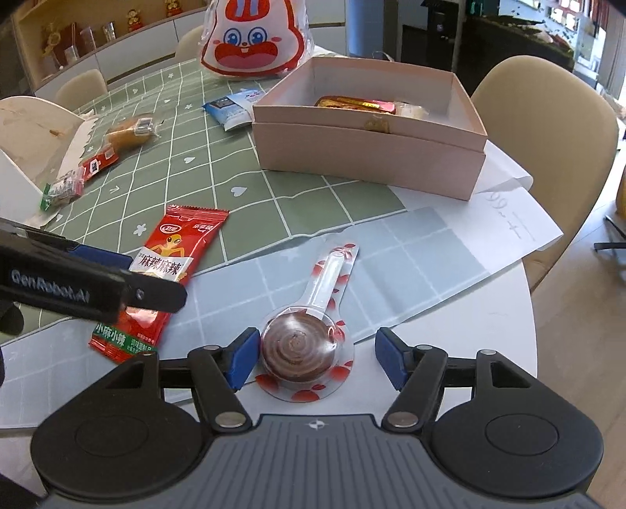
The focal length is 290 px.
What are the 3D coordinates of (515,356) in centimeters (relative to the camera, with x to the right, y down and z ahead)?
(12.8, 6.0, 15.0)

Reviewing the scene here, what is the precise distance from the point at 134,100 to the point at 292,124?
0.566 metres

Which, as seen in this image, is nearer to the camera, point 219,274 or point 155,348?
point 155,348

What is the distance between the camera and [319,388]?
13.9 centimetres

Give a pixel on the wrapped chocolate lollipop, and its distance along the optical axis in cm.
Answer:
(299, 347), 13.5 cm

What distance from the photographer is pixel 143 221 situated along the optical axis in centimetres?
23.6

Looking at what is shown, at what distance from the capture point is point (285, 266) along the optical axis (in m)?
0.199

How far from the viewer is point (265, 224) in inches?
8.72

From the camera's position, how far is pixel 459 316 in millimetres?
170

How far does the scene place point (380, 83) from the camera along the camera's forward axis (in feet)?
1.084

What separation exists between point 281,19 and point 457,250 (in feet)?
1.565

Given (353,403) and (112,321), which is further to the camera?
(353,403)

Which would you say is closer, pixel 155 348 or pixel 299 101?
pixel 155 348

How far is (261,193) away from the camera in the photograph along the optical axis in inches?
9.60

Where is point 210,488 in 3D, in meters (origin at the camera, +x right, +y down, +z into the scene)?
(-0.018, 0.037, 0.035)

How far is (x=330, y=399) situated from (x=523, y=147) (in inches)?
24.85

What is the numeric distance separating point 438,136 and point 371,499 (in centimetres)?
22.7

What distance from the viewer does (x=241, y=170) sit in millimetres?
267

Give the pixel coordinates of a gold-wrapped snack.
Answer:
[354,104]

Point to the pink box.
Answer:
(368, 153)
